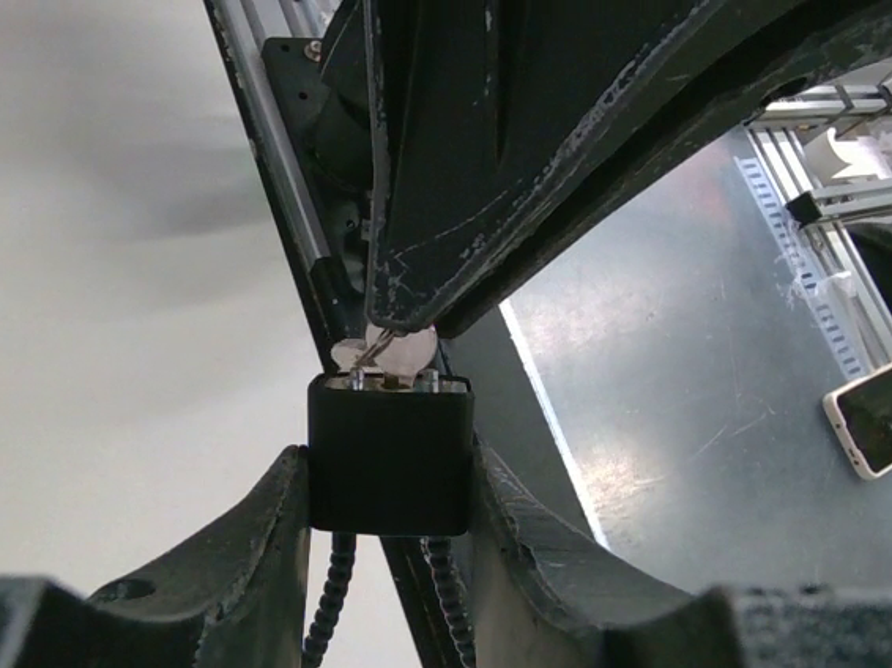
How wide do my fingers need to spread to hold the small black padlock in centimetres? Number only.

3.3

